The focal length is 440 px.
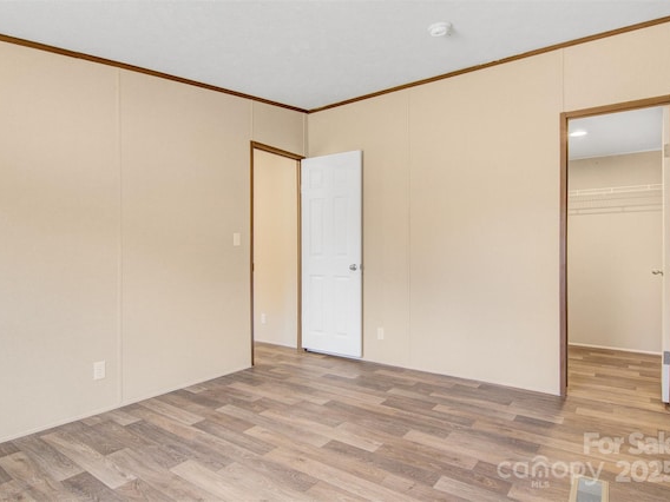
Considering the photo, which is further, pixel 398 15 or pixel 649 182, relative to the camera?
pixel 649 182

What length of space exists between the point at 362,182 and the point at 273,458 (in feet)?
9.08

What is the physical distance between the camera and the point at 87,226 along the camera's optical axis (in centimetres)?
307

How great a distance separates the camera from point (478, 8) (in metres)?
2.72

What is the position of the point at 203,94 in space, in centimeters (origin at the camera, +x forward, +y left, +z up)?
(383, 116, 137)

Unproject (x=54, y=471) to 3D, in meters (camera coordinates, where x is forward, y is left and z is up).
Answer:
(2.30, 1.49, -1.17)

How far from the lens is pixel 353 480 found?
2.19 metres

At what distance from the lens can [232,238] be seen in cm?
404

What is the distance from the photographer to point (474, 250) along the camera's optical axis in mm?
3729

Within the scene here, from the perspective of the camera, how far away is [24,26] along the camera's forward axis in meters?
2.67

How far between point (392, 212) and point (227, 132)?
1708mm

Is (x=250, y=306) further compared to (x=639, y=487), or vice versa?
(x=250, y=306)

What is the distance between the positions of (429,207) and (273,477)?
2.60 metres

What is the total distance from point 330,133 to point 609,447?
3.56 meters

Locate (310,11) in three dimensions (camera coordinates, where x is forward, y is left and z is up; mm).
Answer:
(2685, 149, 1471)

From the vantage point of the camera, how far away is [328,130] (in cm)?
466

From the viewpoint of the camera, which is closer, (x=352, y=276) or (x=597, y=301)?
(x=352, y=276)

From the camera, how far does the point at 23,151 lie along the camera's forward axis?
9.16ft

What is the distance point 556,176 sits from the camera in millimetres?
3350

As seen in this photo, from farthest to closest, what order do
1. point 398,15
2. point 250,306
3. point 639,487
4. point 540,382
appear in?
point 250,306
point 540,382
point 398,15
point 639,487

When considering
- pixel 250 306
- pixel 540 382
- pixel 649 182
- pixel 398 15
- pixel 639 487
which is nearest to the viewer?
pixel 639 487

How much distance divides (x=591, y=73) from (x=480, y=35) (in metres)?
0.88

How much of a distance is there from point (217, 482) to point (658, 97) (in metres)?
3.63
